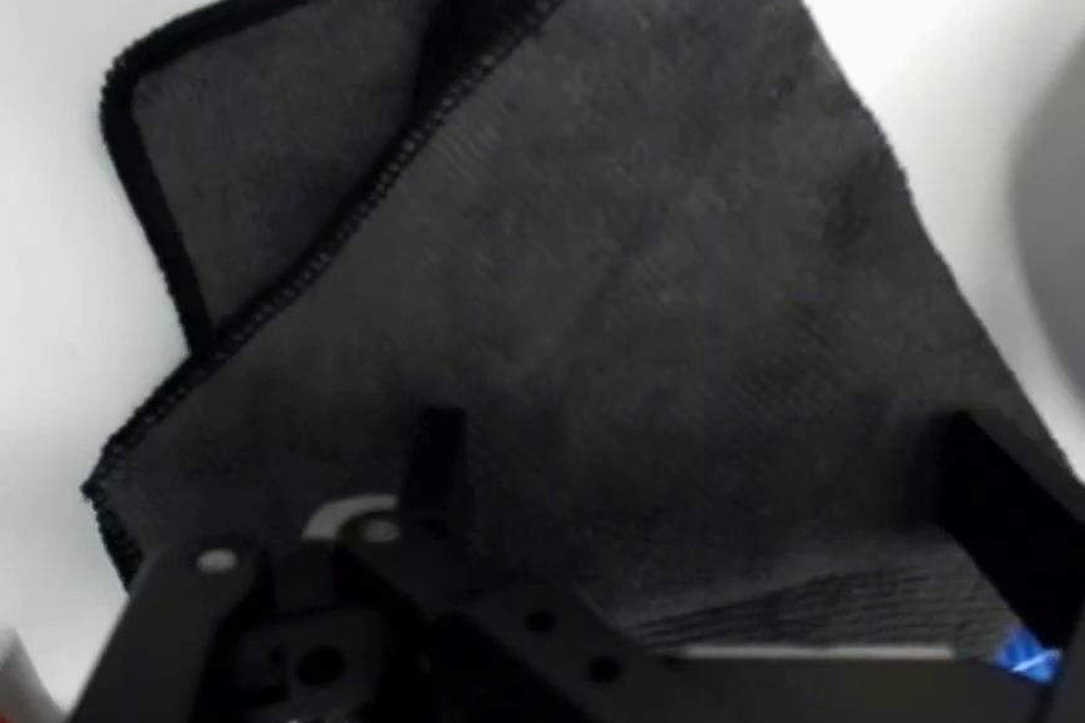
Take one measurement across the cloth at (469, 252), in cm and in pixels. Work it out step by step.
Real size ~ 14.8 cm
Edges: (149, 238), (951, 275)
Size in the image = sqrt((951 - 149)**2 + (275 - 238)**2) = 803 px
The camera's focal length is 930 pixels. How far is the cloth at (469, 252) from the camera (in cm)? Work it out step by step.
Depth = focal length * real size / size in the image = 930 * 14.8 / 803 = 17.1 cm
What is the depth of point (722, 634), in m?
0.170
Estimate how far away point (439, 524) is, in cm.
12.3
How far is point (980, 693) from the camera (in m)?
0.091
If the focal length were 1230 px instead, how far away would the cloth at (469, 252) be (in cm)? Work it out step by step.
Depth = focal length * real size / size in the image = 1230 * 14.8 / 803 = 22.7 cm
